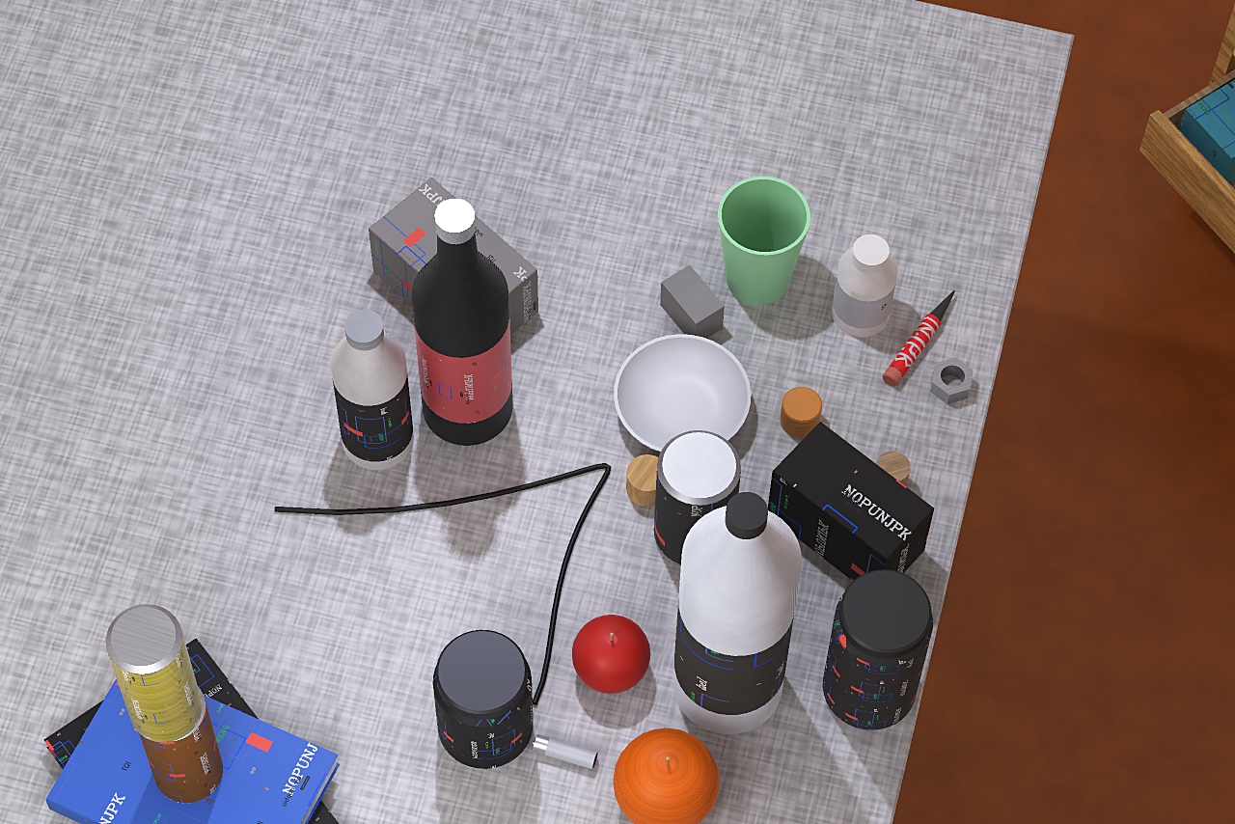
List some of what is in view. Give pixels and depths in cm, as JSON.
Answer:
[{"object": "bottle", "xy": [735, 616], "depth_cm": 220.4}, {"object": "battery", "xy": [564, 751], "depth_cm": 238.1}]

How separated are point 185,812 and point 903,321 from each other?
2.420 feet

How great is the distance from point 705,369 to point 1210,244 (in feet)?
3.827

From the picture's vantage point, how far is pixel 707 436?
2.392 metres

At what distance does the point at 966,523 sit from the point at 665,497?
40.57 inches

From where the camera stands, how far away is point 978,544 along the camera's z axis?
3342 mm

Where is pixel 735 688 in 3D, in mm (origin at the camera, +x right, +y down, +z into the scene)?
(90, 212, 2322)

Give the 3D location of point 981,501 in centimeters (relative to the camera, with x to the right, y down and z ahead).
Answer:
(40.4, 9.9, 336.7)

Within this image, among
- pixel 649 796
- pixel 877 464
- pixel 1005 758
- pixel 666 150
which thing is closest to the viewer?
pixel 649 796

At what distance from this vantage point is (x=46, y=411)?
2534mm

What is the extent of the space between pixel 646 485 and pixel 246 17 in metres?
0.601

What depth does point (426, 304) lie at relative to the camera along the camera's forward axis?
2354 mm

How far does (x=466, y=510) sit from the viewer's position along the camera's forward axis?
249.4cm

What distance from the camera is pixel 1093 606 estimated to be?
130.24 inches

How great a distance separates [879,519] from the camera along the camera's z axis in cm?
240.6

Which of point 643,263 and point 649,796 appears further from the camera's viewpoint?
point 643,263

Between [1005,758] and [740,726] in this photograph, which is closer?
[740,726]

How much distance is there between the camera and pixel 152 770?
7.533 ft
